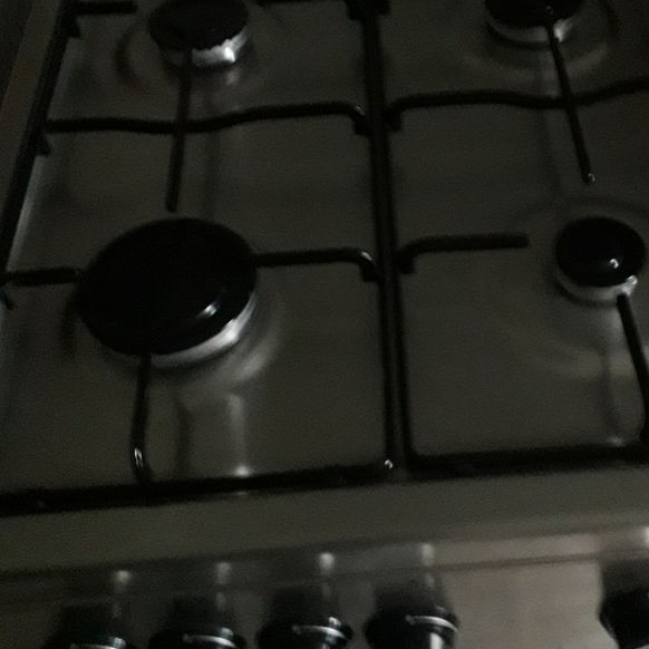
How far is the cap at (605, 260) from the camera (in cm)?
48.4
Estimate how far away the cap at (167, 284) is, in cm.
47.8
